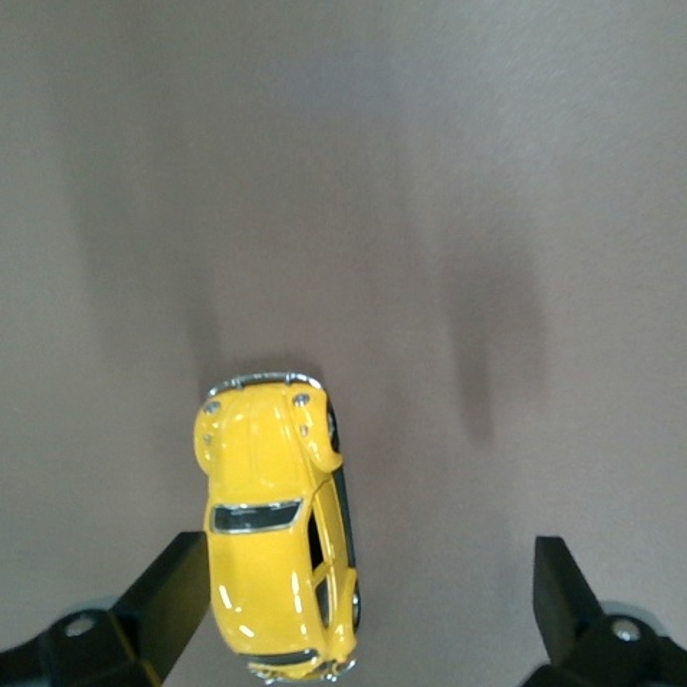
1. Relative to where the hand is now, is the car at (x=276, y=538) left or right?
left
